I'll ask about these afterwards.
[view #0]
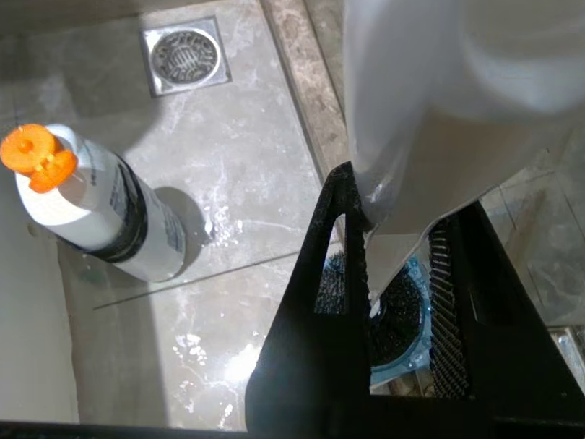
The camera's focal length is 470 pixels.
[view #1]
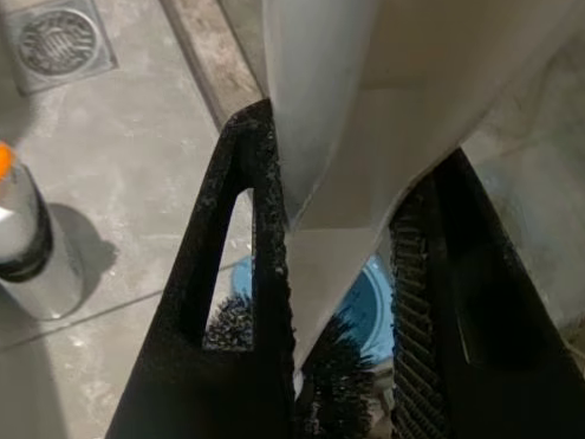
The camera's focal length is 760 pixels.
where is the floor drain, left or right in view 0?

Left

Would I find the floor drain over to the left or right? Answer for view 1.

Left

